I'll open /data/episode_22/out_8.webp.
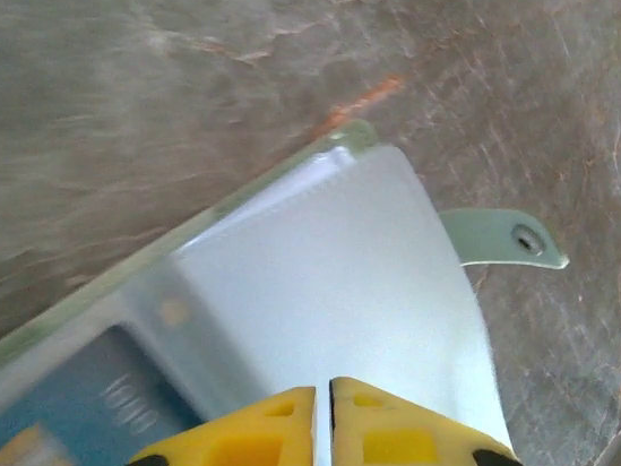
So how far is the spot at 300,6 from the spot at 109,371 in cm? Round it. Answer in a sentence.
The estimated distance from the spot at 109,371 to the spot at 300,6 is 12 centimeters.
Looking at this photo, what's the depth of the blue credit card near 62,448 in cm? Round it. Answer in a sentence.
In this image, the depth of the blue credit card near 62,448 is roughly 8 centimeters.
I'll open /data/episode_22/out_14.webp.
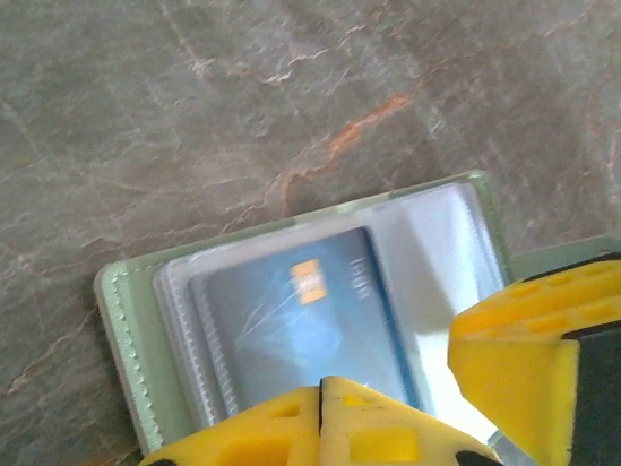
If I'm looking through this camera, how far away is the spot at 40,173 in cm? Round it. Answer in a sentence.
The photo places the spot at 40,173 at a depth of 10 centimeters.
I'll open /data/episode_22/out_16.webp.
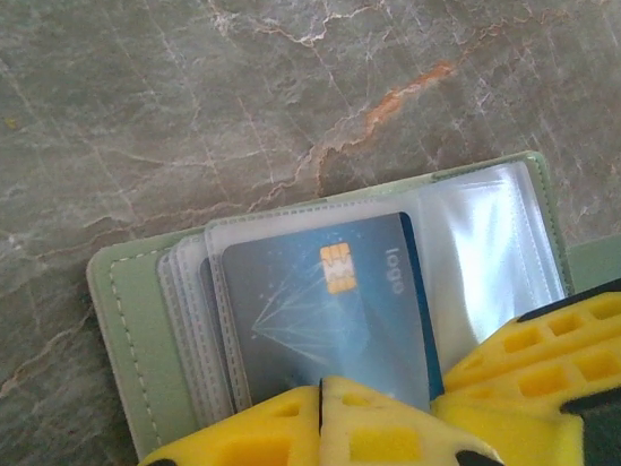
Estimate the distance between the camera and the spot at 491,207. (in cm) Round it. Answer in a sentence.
The spot at 491,207 is at a depth of 14 centimeters.
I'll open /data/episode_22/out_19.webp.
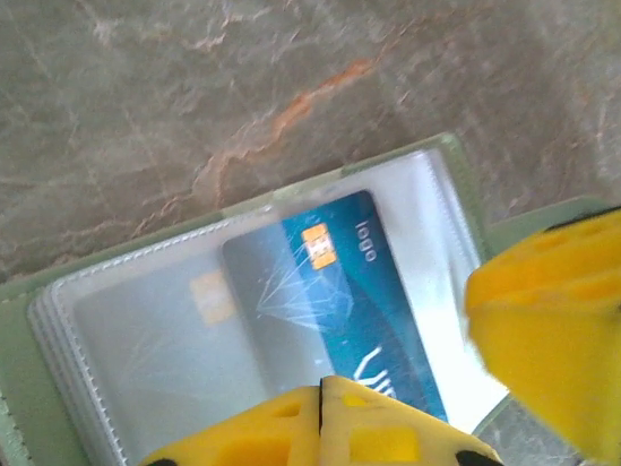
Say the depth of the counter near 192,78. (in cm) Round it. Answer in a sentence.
Along the camera's viewing axis, the counter near 192,78 is 12 centimeters out.
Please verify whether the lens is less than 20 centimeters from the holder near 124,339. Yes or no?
yes
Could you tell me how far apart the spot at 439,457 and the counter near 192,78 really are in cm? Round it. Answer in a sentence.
The actual distance between the spot at 439,457 and the counter near 192,78 is close to 11 centimeters.
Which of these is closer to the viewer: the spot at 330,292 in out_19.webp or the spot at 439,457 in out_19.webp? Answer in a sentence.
In the comparison between the spot at 330,292 in out_19.webp and the spot at 439,457 in out_19.webp, the closer to the camera is the spot at 439,457 in out_19.webp.
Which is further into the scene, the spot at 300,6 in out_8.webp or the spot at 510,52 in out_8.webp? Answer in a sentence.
Of the spot at 300,6 in out_8.webp and the spot at 510,52 in out_8.webp, the one farther from the camera is the spot at 510,52 in out_8.webp.
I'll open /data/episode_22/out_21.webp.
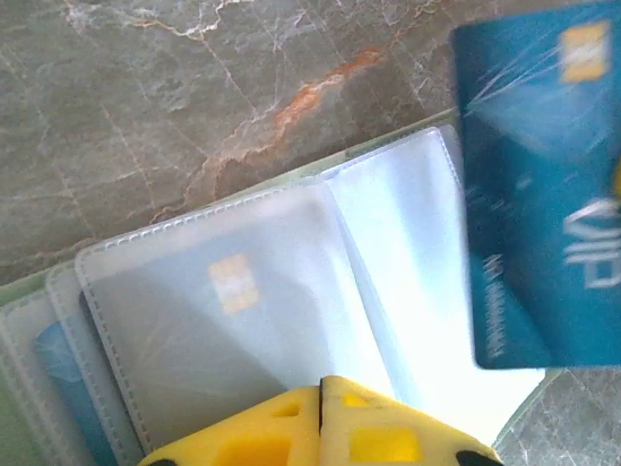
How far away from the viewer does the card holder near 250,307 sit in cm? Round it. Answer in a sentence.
The photo places the card holder near 250,307 at a depth of 10 centimeters.
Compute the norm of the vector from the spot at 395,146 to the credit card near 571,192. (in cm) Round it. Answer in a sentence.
In the real scene, the spot at 395,146 and the credit card near 571,192 are separated by 5 centimeters, point to point.
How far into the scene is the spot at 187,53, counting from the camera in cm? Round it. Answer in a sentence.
In this image, the depth of the spot at 187,53 is roughly 11 centimeters.
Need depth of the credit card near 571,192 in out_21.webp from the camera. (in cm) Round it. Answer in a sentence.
From the lens, the credit card near 571,192 in out_21.webp is about 10 centimeters away.
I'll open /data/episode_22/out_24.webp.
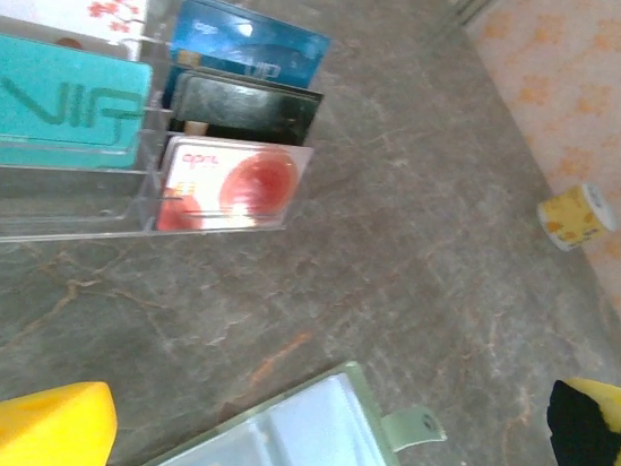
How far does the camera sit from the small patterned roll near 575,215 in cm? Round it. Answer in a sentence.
Along the camera's viewing axis, the small patterned roll near 575,215 is 55 centimeters out.
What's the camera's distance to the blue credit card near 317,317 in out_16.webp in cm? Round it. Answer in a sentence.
The depth of the blue credit card near 317,317 in out_16.webp is 10 centimeters.
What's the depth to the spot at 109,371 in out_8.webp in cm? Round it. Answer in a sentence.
The spot at 109,371 in out_8.webp is at a depth of 9 centimeters.
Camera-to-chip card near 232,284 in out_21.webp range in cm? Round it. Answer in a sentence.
Seen from the camera, the chip card near 232,284 in out_21.webp lies at a depth of 10 centimeters.
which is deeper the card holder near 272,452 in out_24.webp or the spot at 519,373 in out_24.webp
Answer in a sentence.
Of the card holder near 272,452 in out_24.webp and the spot at 519,373 in out_24.webp, the one sitting further away is the spot at 519,373 in out_24.webp.
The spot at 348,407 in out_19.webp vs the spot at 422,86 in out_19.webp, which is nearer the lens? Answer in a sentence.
Comparing the spot at 348,407 in out_19.webp and the spot at 422,86 in out_19.webp, the smaller distance from the camera belongs to the spot at 348,407 in out_19.webp.
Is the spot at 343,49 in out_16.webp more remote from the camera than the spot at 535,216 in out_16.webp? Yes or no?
no
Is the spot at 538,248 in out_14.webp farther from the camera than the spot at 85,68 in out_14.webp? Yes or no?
yes
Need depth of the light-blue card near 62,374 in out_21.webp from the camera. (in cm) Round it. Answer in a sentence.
The light-blue card near 62,374 in out_21.webp is at a depth of 8 centimeters.
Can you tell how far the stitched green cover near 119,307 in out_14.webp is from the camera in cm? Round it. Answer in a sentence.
Looking through the camera, the stitched green cover near 119,307 in out_14.webp is about 10 centimeters away.
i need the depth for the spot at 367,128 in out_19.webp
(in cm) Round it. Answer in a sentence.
Seen from the camera, the spot at 367,128 in out_19.webp lies at a depth of 16 centimeters.
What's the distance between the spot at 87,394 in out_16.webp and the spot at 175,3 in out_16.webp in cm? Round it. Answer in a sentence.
The Euclidean distance from the spot at 87,394 in out_16.webp to the spot at 175,3 in out_16.webp measures 9 centimeters.
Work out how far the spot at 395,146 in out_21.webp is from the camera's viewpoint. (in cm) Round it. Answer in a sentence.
The distance between the lens and the spot at 395,146 in out_21.webp is 14 centimeters.
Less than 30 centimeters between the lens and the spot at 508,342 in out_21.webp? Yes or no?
yes
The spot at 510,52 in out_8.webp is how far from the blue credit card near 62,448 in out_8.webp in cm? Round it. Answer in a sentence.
Between the blue credit card near 62,448 in out_8.webp and the spot at 510,52 in out_8.webp, the distance is 24 centimeters.
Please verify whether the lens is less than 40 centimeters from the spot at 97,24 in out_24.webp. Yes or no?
yes
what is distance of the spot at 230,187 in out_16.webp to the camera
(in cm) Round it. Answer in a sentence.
The distance between the lens and the spot at 230,187 in out_16.webp is 11 centimeters.
